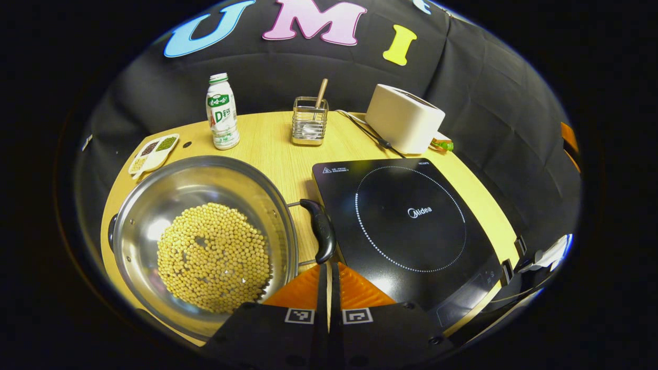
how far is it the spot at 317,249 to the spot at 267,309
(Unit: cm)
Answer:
14.8 centimeters
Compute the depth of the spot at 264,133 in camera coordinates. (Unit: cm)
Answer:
39.8 centimeters
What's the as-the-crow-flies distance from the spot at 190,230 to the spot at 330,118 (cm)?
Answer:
50.1 centimeters
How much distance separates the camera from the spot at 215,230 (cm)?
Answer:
18.2 centimeters
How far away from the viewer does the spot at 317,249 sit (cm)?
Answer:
20.5 centimeters
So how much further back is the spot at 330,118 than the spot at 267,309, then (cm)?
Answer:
44.5 centimeters
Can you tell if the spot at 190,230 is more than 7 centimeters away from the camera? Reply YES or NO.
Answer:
YES
